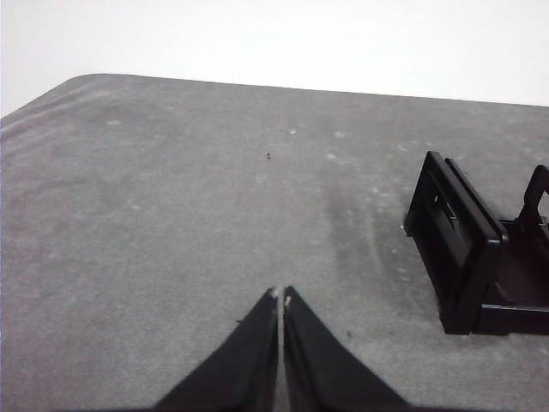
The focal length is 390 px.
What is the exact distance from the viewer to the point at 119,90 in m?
0.64

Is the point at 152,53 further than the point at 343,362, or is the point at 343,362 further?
the point at 152,53

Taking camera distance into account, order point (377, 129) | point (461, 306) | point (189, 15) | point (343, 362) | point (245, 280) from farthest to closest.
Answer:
point (189, 15)
point (377, 129)
point (245, 280)
point (461, 306)
point (343, 362)

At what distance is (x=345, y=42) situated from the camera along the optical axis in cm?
64.9

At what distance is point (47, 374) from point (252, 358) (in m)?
0.20

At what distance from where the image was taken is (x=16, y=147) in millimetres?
451

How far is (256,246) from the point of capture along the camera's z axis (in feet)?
1.07

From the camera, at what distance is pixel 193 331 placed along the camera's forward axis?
0.821 ft

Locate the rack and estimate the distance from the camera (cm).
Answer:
(467, 249), 24.7 cm

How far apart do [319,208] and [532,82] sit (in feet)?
1.74

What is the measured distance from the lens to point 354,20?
2.067 feet

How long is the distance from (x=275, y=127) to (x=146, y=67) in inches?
11.84

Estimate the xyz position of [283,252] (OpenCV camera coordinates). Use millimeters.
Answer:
(2, 38, 321)

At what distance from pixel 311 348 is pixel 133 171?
37.9cm

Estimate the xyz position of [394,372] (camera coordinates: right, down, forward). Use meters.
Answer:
(0.068, 0.100, 0.235)

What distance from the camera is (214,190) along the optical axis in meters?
0.40

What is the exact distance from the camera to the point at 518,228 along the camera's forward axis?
1.122ft

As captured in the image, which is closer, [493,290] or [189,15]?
[493,290]
